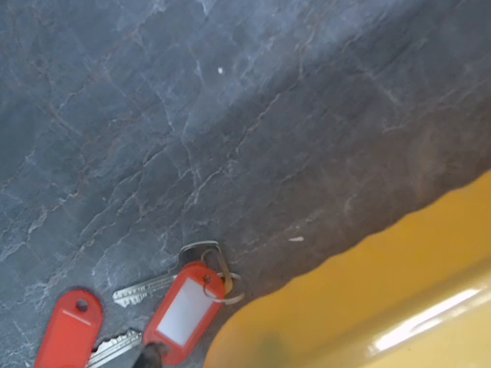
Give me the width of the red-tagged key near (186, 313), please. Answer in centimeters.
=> 2.2cm
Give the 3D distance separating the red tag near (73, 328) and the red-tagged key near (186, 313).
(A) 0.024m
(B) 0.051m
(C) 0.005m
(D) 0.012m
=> B
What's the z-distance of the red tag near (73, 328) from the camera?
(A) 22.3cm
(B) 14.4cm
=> B
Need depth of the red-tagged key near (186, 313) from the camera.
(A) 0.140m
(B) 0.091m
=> A
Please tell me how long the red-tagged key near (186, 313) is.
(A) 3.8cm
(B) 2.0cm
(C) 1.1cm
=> A
